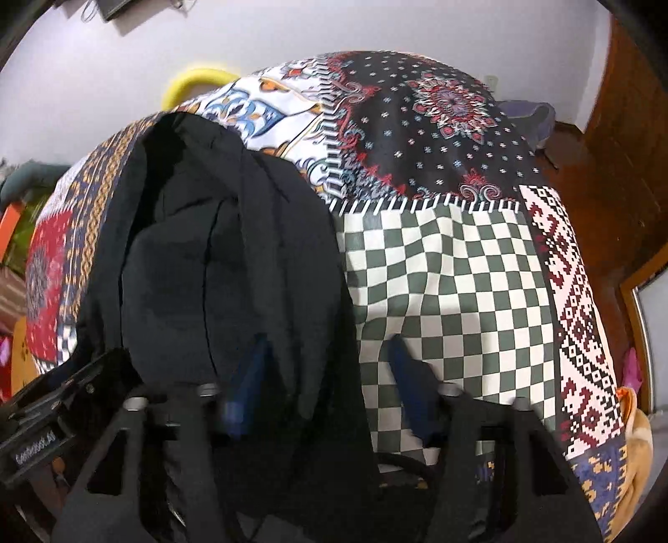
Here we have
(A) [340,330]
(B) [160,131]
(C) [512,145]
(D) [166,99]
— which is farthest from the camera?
(D) [166,99]

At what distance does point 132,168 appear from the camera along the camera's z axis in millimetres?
156

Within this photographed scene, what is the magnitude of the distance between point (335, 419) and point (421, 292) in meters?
0.101

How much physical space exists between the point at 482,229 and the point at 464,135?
0.106 meters

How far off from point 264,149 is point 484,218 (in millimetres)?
199

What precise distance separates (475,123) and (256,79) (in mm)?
241

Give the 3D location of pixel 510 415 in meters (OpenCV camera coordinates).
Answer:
(0.057, 0.044, 0.056)

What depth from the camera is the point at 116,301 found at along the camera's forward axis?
118 mm

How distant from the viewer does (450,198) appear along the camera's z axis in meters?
0.192

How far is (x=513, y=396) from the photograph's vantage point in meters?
0.131

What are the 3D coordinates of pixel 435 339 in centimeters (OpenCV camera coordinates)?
(7.2, 4.2, 15.6)

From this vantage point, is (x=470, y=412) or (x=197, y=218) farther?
(x=197, y=218)

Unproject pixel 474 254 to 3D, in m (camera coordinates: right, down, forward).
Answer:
(0.113, -0.016, 0.174)

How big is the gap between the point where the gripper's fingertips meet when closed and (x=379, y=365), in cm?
4.3

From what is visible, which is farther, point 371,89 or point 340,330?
point 371,89

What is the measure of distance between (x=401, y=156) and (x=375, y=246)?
8.7 centimetres

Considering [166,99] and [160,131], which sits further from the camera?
[166,99]

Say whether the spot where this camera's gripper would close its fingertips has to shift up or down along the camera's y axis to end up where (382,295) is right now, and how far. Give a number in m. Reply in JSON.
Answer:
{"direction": "up", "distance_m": 0.023}

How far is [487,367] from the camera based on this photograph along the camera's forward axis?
0.143 meters

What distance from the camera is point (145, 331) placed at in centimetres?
10.8

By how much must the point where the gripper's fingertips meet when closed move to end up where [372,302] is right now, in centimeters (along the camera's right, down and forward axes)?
(2.9, -1.9, 3.8)

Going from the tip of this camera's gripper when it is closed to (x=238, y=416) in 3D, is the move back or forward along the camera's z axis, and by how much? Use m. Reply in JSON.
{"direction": "back", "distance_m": 0.062}

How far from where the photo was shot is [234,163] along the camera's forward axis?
14.7 cm

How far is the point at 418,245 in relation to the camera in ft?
0.590

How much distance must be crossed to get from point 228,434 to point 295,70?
31.6cm

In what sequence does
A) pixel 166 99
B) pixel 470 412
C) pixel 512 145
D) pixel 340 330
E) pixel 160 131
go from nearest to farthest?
pixel 470 412 < pixel 340 330 < pixel 160 131 < pixel 512 145 < pixel 166 99

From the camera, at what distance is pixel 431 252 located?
177 millimetres
